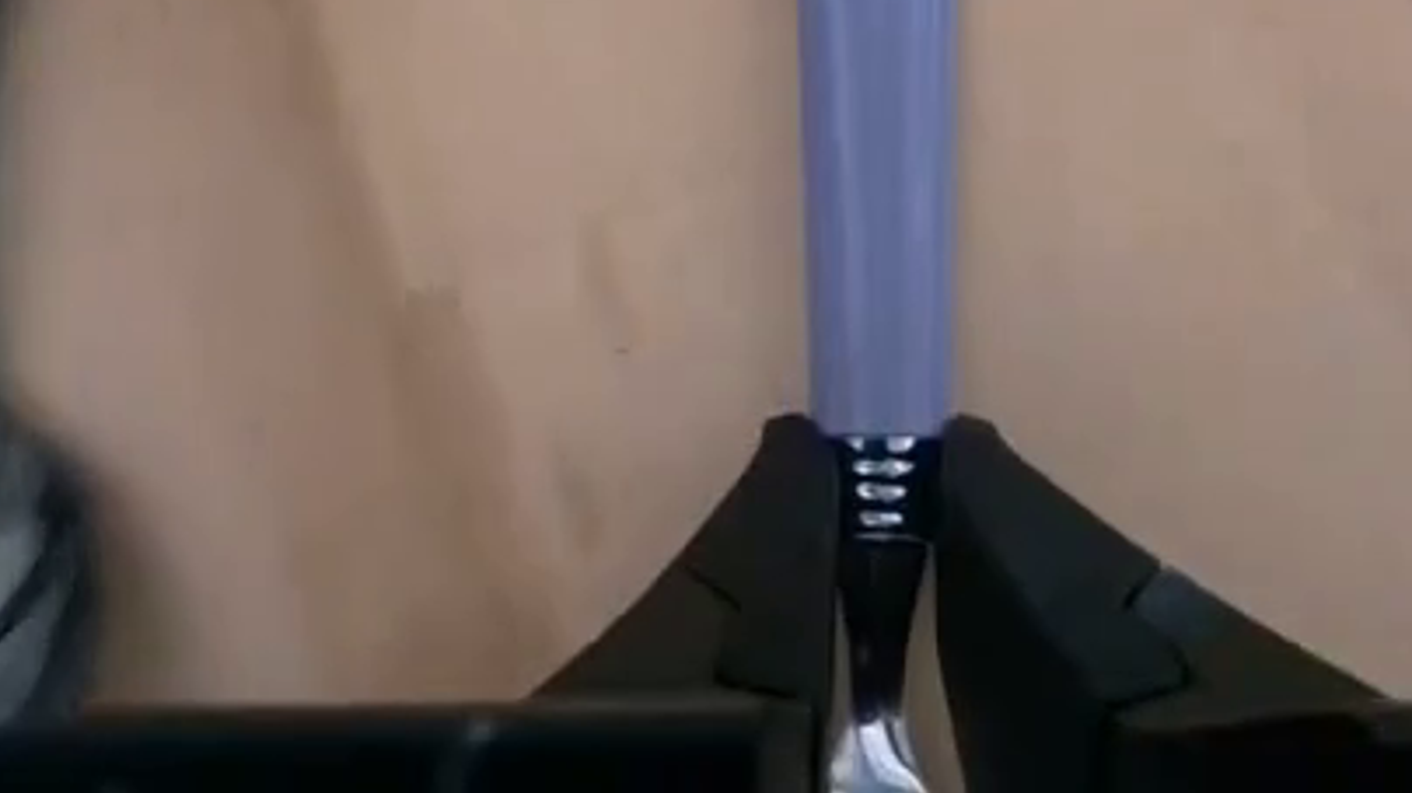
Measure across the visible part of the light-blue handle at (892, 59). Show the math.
True span ≈ 1.4 cm
Edges: (805, 59), (952, 59)
Span in pixels = 952 - 805 = 147 px
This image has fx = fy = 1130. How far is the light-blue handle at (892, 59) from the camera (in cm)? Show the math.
Distance = focal length * true span / span in pixels = 1130 * 1.4 / 147 = 10.8 cm
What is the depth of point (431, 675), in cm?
10.9
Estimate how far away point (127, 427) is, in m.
0.117
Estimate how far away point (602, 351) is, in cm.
11.4
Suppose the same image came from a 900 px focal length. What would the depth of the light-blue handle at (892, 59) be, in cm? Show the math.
Distance = focal length * true span / span in pixels = 900 * 1.4 / 147 = 8.6 cm
